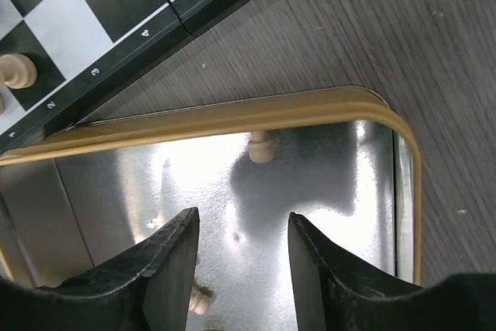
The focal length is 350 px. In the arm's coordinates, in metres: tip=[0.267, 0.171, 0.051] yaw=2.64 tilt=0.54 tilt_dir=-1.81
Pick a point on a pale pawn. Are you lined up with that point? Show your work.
Pale pawn: pixel (12, 72)
Spot straight below the gripper: (253, 185)
Offset right in the picture ≈ -0.108 m
Offset up in the picture ≈ 0.058 m
Picture right, in the arm's axes = (cos(yaw), sin(yaw)) = (cos(2.64), sin(2.64)) = (-0.877, 0.481)
Picture up, in the arm's axes = (-sin(yaw), cos(yaw)) = (-0.481, -0.877)
Move = offset right × picture right + offset up × picture up = -0.108 × (-0.877, 0.481) + 0.058 × (-0.481, -0.877) = (0.067, -0.103) m
Target = tip + move = (0.267, 0.171) + (0.067, -0.103) = (0.334, 0.068) m
Distance to move = √(0.067² + (-0.103)²) = 0.123 m
Lined up (within 0.02 m)? 0.123 ≥ 0.02, so no
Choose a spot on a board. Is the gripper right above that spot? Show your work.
Board: pixel (96, 31)
Spot straight below the gripper: (253, 185)
Offset right in the picture ≈ -0.070 m
Offset up in the picture ≈ 0.075 m
Picture right, in the arm's axes = (cos(yaw), sin(yaw)) = (cos(2.64), sin(2.64)) = (-0.877, 0.481)
Picture up, in the arm's axes = (-sin(yaw), cos(yaw)) = (-0.481, -0.877)
Move = offset right × picture right + offset up × picture up = -0.070 × (-0.877, 0.481) + 0.075 × (-0.481, -0.877) = (0.025, -0.099) m
Target = tip + move = (0.267, 0.171) + (0.025, -0.099) = (0.292, 0.072) m
Distance to move = √(0.025² + (-0.099)²) = 0.102 m
Lined up (within 0.02 m)? 0.102 ≥ 0.02, so no
